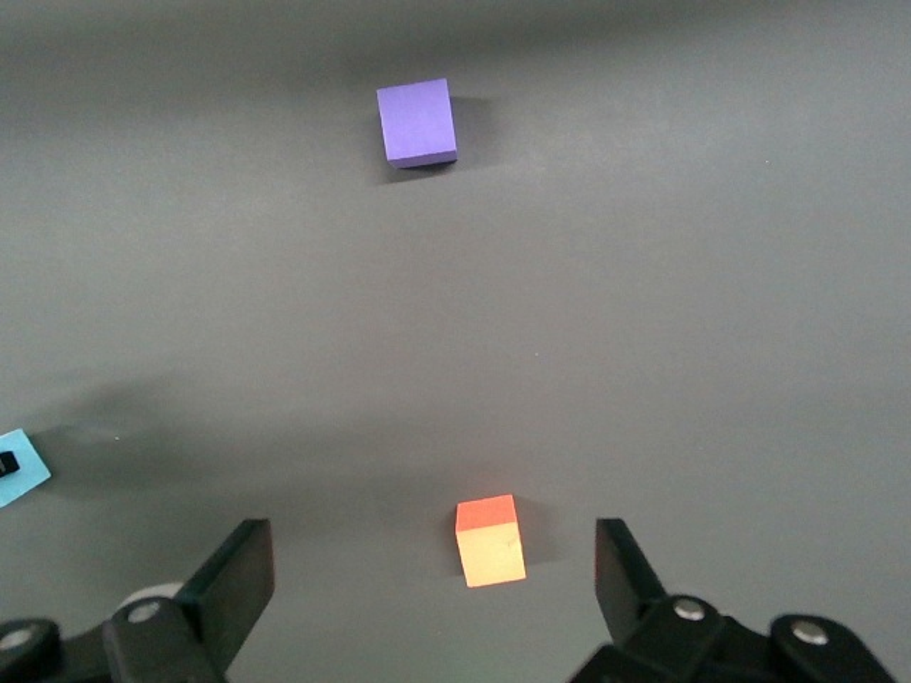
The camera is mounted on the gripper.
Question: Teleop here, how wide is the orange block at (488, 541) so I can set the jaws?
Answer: About 6.1 centimeters across.

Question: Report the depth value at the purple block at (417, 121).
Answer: Approximately 47.4 centimeters.

